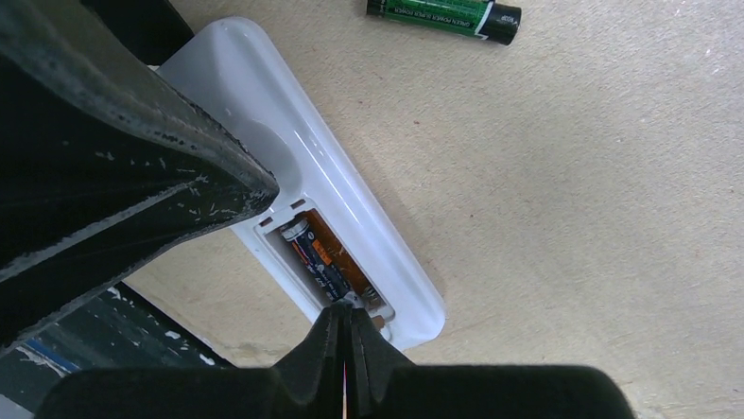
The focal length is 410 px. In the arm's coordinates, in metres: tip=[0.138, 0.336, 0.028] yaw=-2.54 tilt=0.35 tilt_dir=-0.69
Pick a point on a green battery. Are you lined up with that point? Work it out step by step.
Green battery: pixel (477, 19)
Where the gripper would land: (351, 272)
Gap right in the image ≈ 0.035 m
Gap up in the image ≈ 0.092 m
Image right, in the arm's axes = (cos(yaw), sin(yaw)) = (cos(-2.54), sin(-2.54)) = (-0.824, -0.566)
Image up, in the arm's axes = (-sin(yaw), cos(yaw)) = (0.566, -0.824)
Move = gap right * image right + gap up * image up = 0.035 * (-0.824, -0.566) + 0.092 * (0.566, -0.824) = (0.023, -0.096) m
Goal = tip + move = (0.138, 0.336) + (0.023, -0.096) = (0.161, 0.240) m
Length of the move = sqrt(0.023^2 + (-0.096)^2) = 0.099 m
Lined up (within 0.02 m)? 0.099 >= 0.02, so no
